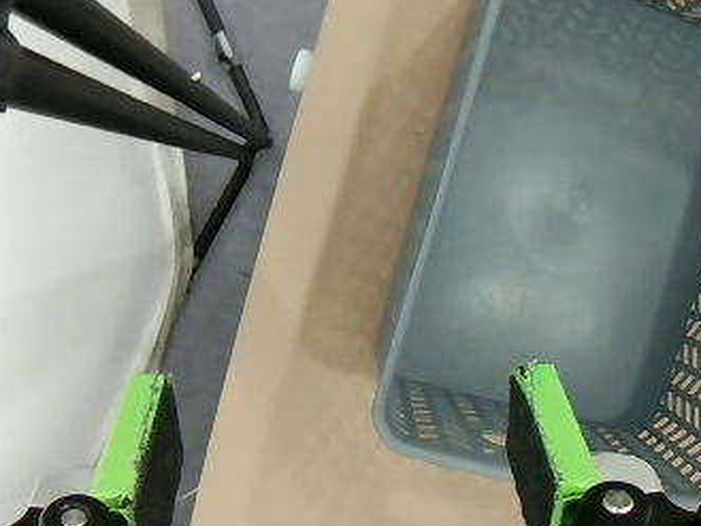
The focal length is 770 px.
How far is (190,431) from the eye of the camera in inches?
55.19

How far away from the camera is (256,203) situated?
53.50 inches

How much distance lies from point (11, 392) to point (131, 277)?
1.098 ft

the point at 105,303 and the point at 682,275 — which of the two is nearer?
the point at 682,275

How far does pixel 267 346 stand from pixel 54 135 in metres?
0.478

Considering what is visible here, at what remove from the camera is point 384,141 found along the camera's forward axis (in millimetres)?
479

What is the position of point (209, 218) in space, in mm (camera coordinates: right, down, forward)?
(-246, -76, 1334)

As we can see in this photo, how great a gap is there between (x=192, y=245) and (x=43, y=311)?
557mm

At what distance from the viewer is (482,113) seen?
477 millimetres

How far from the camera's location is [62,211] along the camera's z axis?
0.826 m

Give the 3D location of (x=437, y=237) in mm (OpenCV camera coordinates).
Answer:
(55, -16, 485)

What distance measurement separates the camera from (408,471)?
1.650 ft

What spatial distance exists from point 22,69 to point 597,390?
0.406m

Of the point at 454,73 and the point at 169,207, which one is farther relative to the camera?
the point at 169,207

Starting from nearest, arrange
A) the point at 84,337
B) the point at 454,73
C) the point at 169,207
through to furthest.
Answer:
the point at 454,73 → the point at 84,337 → the point at 169,207

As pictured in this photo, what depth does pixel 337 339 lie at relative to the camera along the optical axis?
0.491 metres

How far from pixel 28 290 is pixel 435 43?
0.497 metres

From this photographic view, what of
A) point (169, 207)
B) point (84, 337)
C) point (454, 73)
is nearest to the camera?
point (454, 73)

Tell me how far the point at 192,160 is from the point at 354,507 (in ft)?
3.137

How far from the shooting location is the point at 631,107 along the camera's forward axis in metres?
0.480

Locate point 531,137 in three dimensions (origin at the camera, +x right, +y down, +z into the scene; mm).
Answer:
(116, -79, 480)

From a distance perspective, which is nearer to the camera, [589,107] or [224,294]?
[589,107]

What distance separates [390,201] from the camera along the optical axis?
48.3cm
